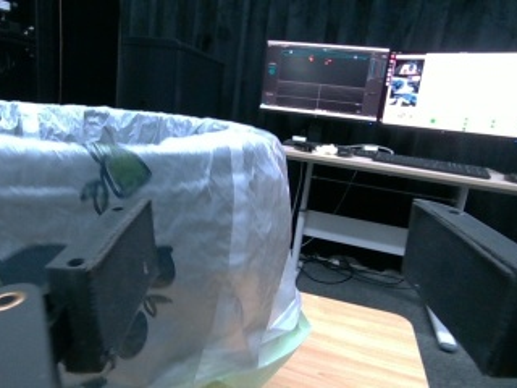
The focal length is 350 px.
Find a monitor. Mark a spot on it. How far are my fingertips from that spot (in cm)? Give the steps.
Where the fingertips would meet: at (276, 214), depth: about 11.2 cm
Monitor: at (323, 78), depth: about 175.3 cm
Forward = object depth - fingertip depth = 175.3 - 11.2 = 164.1 cm
Right of the fingertips: about 37.0 cm
Down from the fingertips: about -58.3 cm
Straight-line distance = sqrt(forward^2 + right^2 + down^2) = sqrt(164.1^2 + 37.0^2 + (-58.3)^2) = 178.0 cm
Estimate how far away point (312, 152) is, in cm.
150.0
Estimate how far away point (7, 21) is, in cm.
126.1
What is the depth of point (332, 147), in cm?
153.5
